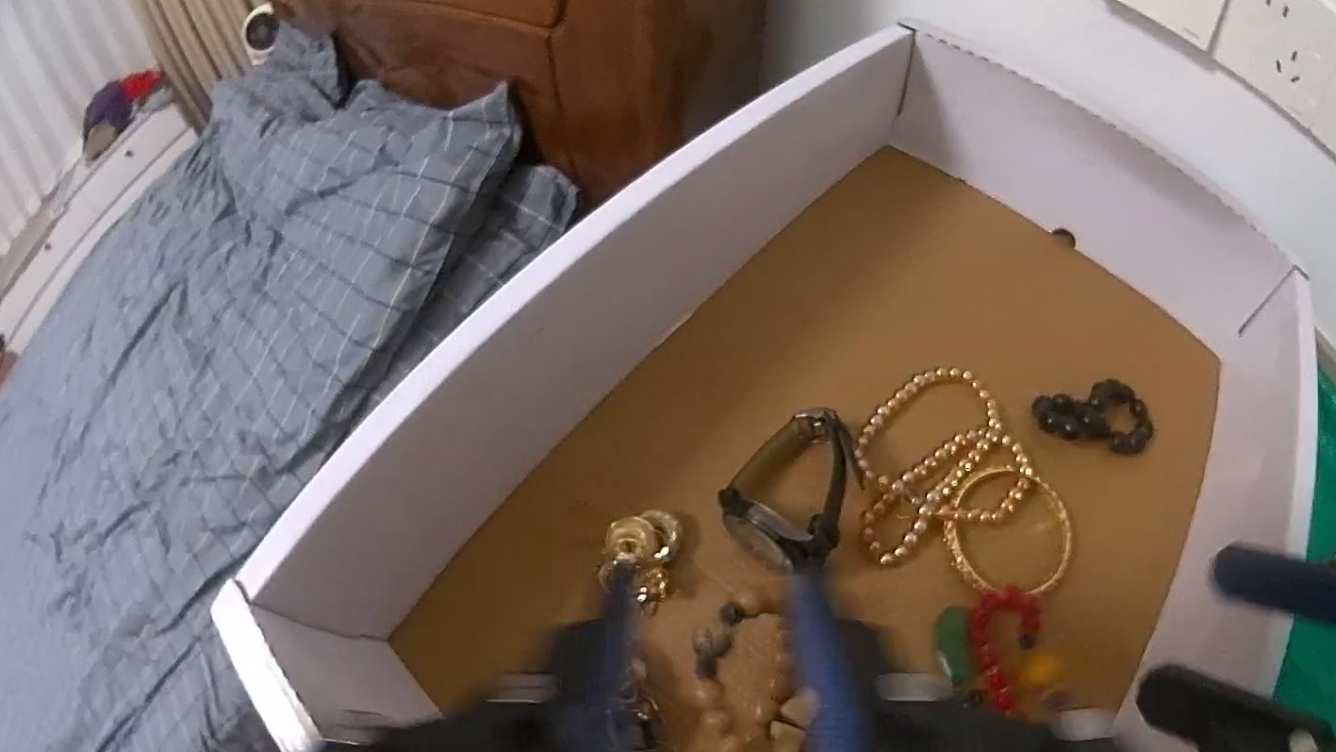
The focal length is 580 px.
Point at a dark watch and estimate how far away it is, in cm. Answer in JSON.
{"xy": [787, 546], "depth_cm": 21.7}
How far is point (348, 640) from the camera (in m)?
0.203
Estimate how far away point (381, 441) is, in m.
0.174
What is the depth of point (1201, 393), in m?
0.276
